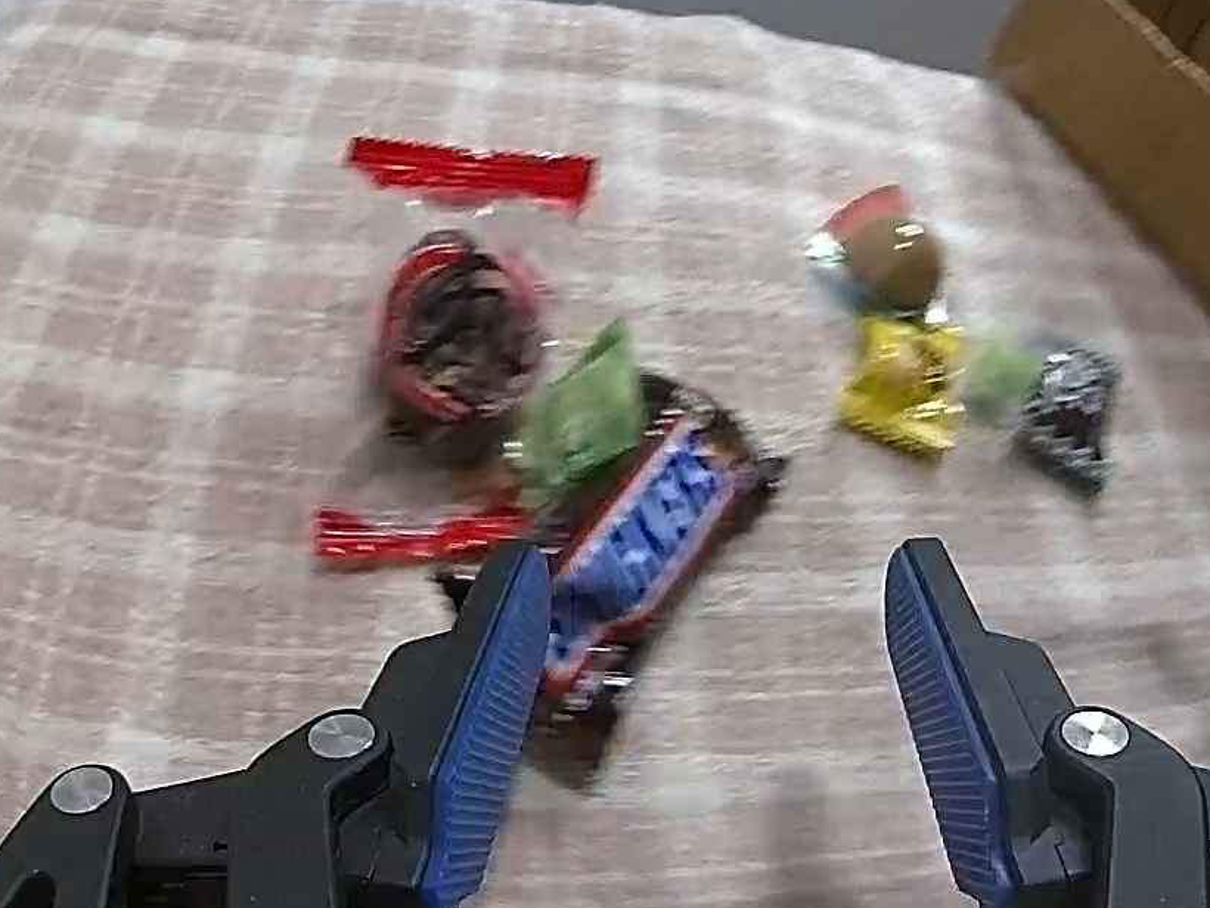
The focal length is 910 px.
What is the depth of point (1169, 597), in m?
0.197
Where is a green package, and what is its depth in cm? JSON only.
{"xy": [583, 421], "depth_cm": 16.2}
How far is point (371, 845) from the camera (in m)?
0.064
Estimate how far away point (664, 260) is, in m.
0.224
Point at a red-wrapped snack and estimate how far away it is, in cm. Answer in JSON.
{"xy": [459, 309], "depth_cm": 16.0}
